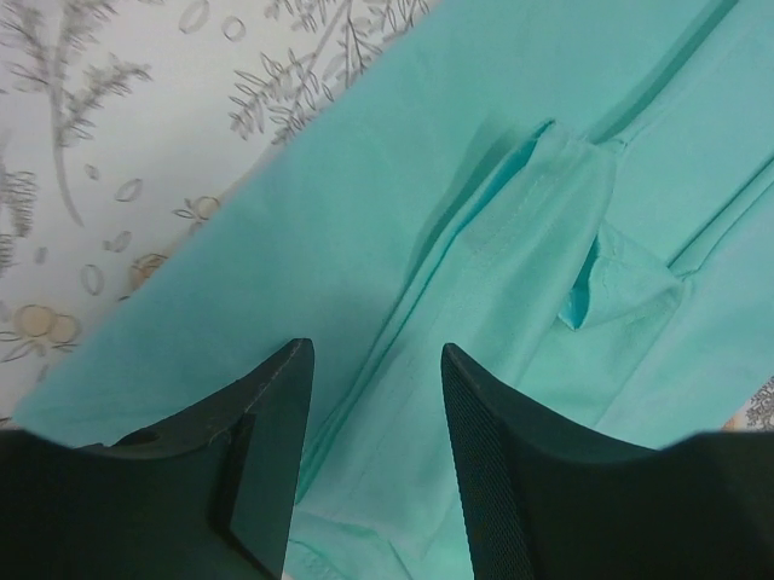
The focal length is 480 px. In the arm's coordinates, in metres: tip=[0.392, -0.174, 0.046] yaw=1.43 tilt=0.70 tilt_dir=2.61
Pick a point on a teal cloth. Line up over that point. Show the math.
Teal cloth: at (595, 265)
Spot straight below the gripper: (355, 331)
Gap right in the picture ~ 0.094 m
Gap up in the picture ~ 0.021 m
Picture right, in the arm's axes = (cos(yaw), sin(yaw)) = (cos(1.43), sin(1.43)) = (0.140, 0.990)
Picture up, in the arm's axes = (-sin(yaw), cos(yaw)) = (-0.990, 0.140)
Move = gap right * picture right + gap up * picture up = 0.094 * (0.140, 0.990) + 0.021 * (-0.990, 0.140) = (-0.008, 0.096) m
Goal = tip + move = (0.392, -0.174) + (-0.008, 0.096) = (0.384, -0.078) m
Distance to move = sqrt((-0.008)**2 + 0.096**2) = 0.096 m
Lined up before the move (within 0.02 m)? 0.096 >= 0.02, so no
